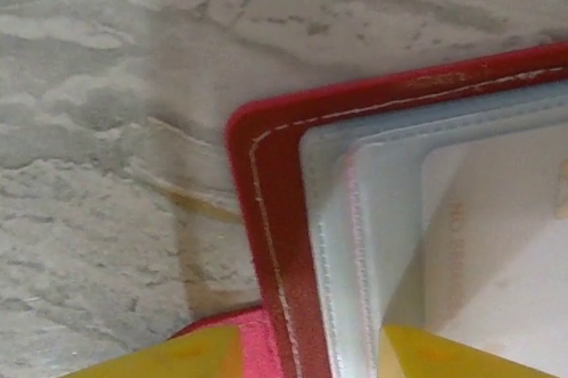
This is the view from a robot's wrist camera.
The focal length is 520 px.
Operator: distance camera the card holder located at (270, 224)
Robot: 85 millimetres
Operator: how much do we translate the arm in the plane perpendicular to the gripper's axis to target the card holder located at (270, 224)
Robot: left by 7 millimetres, up by 25 millimetres
